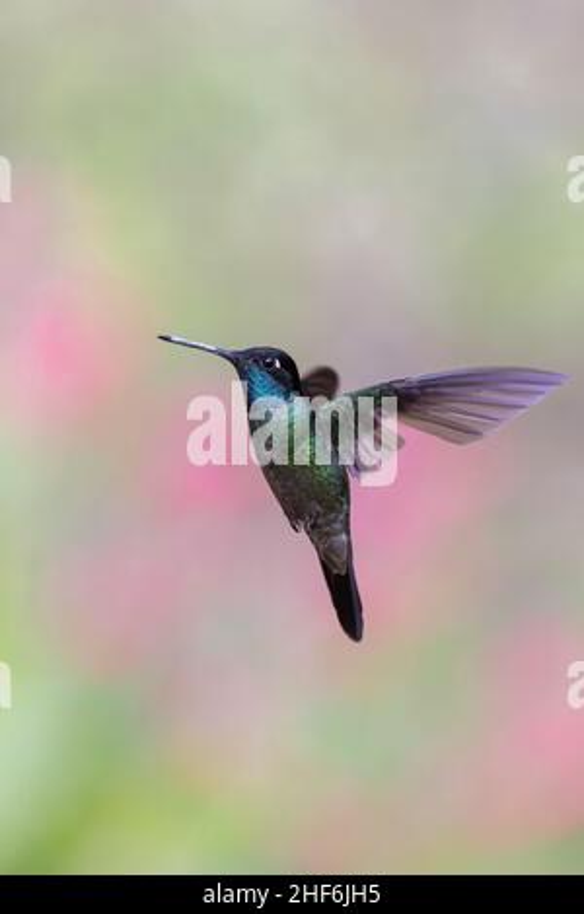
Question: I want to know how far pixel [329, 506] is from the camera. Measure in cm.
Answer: 68.8 centimeters

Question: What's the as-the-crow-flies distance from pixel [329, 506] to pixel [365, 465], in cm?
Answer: 4.0 centimeters

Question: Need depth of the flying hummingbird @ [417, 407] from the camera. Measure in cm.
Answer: 62.1 centimeters

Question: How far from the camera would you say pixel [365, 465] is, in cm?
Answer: 65.3 centimeters

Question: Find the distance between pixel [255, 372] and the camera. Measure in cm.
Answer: 60.9 centimeters

